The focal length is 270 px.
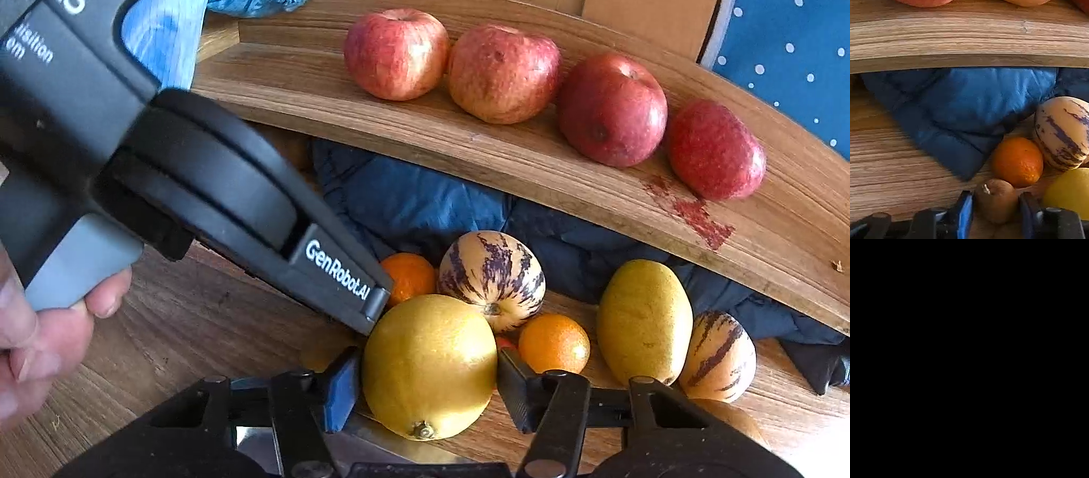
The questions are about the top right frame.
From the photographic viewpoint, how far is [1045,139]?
165 mm

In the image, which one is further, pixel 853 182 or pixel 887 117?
pixel 887 117

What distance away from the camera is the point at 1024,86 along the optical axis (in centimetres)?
16.9

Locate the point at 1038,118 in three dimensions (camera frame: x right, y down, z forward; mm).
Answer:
(44, -1, 171)

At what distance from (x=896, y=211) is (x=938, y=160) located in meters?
0.043

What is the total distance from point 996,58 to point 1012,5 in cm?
4.7

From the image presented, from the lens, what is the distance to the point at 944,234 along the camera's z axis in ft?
0.321

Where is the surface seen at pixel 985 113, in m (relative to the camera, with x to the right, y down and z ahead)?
(0.010, -0.003, 0.166)

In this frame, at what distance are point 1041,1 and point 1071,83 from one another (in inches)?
2.71

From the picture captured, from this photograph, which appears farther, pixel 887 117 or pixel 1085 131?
pixel 887 117

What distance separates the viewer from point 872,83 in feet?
0.540

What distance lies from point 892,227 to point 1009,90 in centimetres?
10.7

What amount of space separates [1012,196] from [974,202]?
0.026 metres

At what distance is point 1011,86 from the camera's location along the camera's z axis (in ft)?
0.539

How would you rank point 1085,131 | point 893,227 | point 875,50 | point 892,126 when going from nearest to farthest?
1. point 893,227
2. point 875,50
3. point 1085,131
4. point 892,126

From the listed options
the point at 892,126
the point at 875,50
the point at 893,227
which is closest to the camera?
the point at 893,227

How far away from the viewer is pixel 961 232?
0.336ft

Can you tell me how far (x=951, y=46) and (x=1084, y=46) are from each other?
89 mm

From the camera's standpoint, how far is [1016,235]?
0.450 ft

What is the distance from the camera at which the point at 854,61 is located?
0.129 metres

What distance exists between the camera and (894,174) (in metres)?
0.167

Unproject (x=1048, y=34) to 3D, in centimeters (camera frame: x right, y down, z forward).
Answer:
(4.9, -5.5, 16.1)
